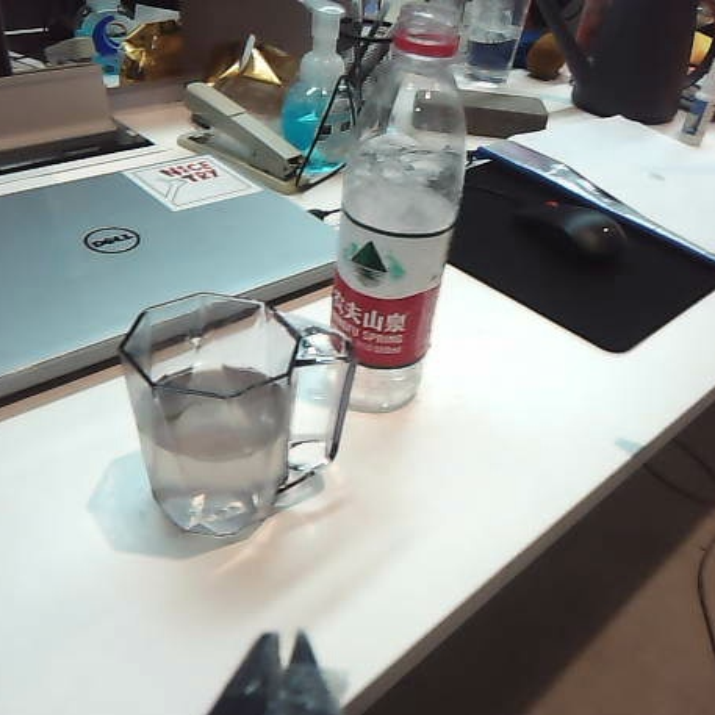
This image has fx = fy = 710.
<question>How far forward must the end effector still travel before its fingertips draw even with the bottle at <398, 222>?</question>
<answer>It's 29.8 cm.</answer>
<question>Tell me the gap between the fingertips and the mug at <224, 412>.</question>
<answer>Distance is 21.2 cm.</answer>
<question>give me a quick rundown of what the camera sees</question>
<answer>It's a cluttered white desk with a clear mug of liquid and a plastic bottle with a red and white label in front. Behind them are a closed Dell laptop, a stapler, a pump bottle with blue liquid, and a black mouse on a mouse pad. The dark gripper tips show at the bottom edge.</answer>
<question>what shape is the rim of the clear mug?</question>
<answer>The rim is a polygon with flat sides and distinct corners.</answer>
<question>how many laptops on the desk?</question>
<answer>There is one laptop.</answer>
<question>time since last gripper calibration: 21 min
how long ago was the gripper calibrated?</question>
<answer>It was calibrated 21 minutes ago.</answer>
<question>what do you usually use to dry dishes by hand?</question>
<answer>A dish towel</answer>
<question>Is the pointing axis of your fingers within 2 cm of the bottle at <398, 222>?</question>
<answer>no</answer>
